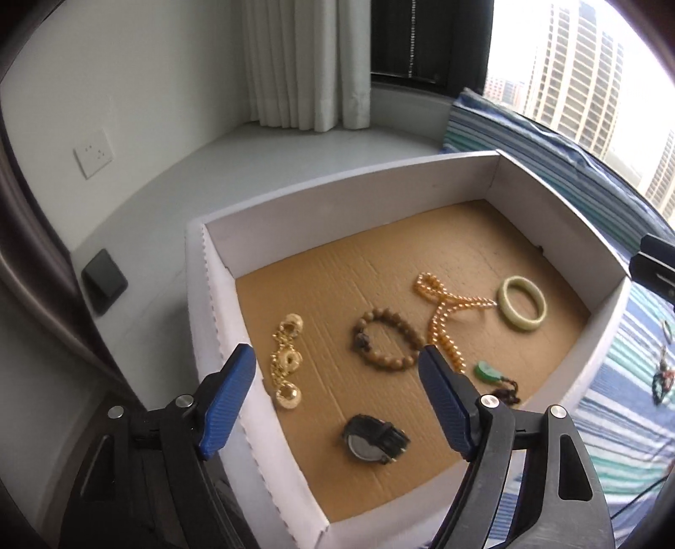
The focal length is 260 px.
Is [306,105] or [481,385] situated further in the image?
[306,105]

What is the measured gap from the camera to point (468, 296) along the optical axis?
11.04 inches

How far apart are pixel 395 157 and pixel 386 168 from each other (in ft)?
0.878

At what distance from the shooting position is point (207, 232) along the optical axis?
23.0 cm

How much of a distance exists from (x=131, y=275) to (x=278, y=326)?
27.1 centimetres

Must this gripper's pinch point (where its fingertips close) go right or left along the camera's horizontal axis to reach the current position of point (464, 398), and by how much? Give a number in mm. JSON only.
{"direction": "right", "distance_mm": 43}

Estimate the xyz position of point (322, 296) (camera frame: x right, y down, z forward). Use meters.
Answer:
(-0.014, 0.018, 0.284)

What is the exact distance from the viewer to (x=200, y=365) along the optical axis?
13.9 cm

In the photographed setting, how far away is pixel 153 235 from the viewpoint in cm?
36.9

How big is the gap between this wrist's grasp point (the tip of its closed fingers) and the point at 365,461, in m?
0.132

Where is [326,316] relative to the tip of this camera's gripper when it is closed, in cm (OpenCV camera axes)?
(-0.9, 0.4, 13.9)

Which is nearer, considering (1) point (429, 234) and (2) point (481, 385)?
(2) point (481, 385)

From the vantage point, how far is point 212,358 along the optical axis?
143 mm

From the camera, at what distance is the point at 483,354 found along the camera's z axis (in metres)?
0.235

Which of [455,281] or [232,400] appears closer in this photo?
[232,400]

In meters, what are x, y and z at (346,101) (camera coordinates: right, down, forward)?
(0.028, -0.446, 0.542)

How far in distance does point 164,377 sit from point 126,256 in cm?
25.4

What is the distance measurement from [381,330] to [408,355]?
0.038 metres

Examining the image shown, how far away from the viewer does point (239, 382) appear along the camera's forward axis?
0.306 feet

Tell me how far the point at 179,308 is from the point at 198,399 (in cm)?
25.5

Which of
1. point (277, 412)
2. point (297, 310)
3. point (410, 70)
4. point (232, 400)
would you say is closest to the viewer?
point (232, 400)

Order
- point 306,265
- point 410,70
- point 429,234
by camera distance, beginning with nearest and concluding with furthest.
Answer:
point 306,265
point 429,234
point 410,70

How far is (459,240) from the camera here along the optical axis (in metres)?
0.337

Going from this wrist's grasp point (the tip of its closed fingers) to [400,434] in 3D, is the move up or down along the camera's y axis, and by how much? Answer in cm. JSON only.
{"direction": "down", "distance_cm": 6.3}

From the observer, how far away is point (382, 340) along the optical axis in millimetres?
251

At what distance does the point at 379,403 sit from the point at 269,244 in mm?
203

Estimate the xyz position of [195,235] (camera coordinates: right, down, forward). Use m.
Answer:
(-0.129, -0.041, 0.214)
